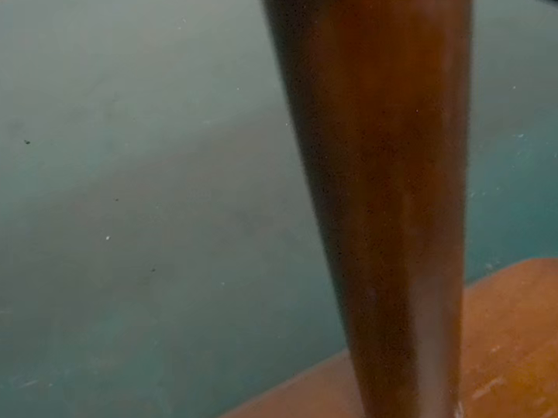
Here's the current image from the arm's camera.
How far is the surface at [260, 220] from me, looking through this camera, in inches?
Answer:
Roughly 7.0 in
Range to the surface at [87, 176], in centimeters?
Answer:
Roughly 21.6 cm
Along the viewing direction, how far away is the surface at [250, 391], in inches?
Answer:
Roughly 5.3 in
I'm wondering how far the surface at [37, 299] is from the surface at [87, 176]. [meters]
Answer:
Roughly 0.055 m
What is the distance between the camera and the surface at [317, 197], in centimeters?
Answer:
Roughly 6.5 cm
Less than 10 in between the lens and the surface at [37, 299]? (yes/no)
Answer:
Yes
